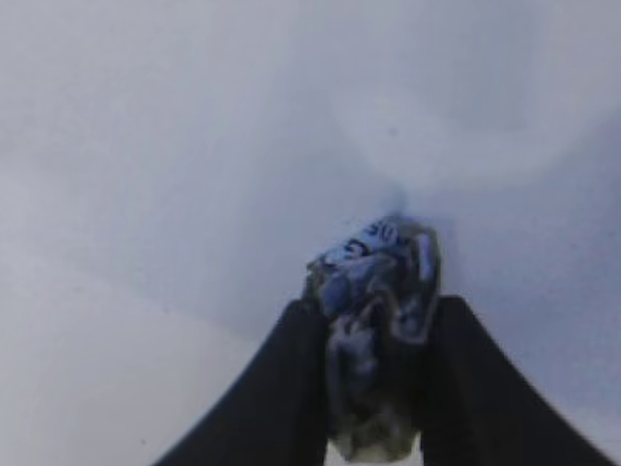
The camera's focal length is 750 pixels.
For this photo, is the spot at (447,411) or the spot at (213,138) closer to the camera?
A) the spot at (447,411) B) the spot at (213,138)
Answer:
A
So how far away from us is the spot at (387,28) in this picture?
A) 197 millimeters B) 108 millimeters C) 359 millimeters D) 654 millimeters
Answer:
B
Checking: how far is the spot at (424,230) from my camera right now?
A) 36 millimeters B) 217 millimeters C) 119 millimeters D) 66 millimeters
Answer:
C
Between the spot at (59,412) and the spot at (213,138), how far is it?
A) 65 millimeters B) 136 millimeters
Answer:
A
